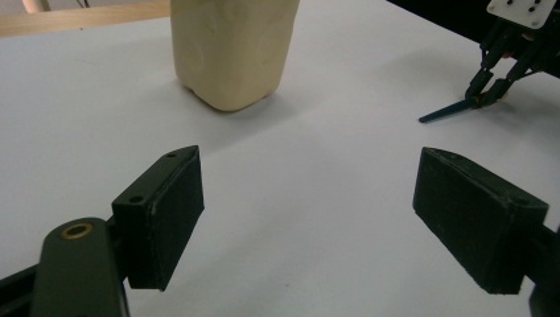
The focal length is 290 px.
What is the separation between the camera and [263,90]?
27.1cm

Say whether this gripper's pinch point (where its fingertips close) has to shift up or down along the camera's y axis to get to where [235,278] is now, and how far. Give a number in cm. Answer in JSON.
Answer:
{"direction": "down", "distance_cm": 6.2}

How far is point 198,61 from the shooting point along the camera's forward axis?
0.763 feet

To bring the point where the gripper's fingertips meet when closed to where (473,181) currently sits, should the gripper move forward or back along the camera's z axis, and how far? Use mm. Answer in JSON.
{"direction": "back", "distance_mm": 37}

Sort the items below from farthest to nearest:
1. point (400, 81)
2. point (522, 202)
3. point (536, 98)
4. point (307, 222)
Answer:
point (536, 98) → point (400, 81) → point (307, 222) → point (522, 202)

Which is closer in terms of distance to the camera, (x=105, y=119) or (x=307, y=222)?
(x=307, y=222)

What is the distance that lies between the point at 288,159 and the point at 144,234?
178mm

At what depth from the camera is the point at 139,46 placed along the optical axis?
31.2 centimetres

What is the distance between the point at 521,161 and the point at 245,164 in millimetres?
301

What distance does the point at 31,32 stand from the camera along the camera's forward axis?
1.056 feet

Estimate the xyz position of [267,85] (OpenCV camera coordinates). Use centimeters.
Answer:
(-1.2, -6.9, 27.1)

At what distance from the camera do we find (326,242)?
0.194m

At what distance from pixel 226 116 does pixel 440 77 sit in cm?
33.1

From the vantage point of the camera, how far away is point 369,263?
0.622ft

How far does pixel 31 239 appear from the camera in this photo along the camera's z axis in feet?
0.513

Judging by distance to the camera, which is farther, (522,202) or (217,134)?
(217,134)

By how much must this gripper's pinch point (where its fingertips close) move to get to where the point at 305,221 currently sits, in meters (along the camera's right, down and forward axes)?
(0.008, 0.037, 0.088)

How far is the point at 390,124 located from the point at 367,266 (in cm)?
17.1

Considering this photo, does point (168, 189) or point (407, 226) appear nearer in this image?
point (168, 189)

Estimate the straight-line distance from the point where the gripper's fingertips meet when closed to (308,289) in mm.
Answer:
90

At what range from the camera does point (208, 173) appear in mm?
213

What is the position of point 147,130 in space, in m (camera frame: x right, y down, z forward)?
(-0.107, -0.023, 0.230)

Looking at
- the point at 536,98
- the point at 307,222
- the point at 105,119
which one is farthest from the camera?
the point at 536,98

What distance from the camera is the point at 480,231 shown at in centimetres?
7.4

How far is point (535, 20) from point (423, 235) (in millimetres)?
265

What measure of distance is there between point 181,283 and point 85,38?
29.1 centimetres

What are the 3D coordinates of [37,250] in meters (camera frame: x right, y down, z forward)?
(-0.131, 0.049, 0.153)
